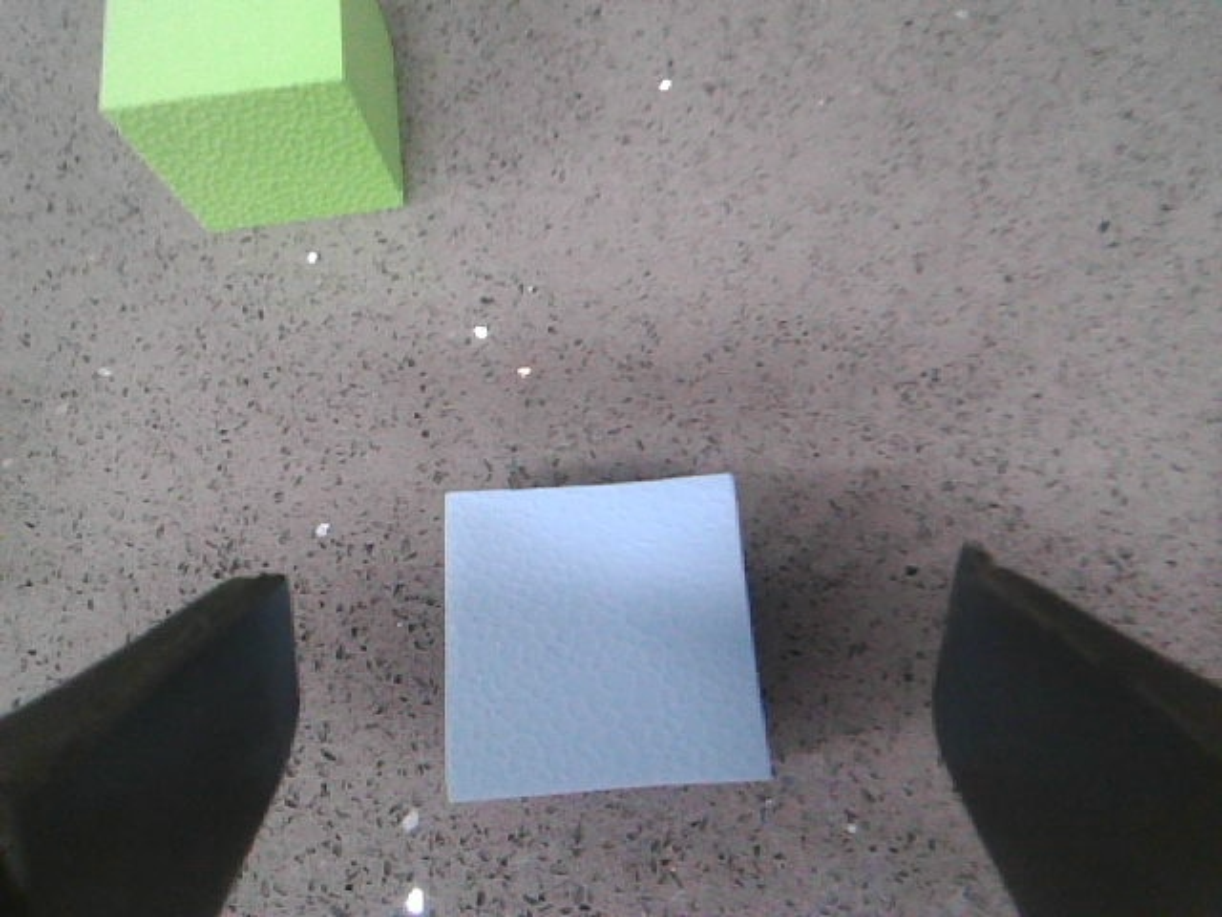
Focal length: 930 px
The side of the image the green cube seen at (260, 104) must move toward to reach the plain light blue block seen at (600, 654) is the right.
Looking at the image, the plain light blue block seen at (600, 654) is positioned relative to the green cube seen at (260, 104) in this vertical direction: down.
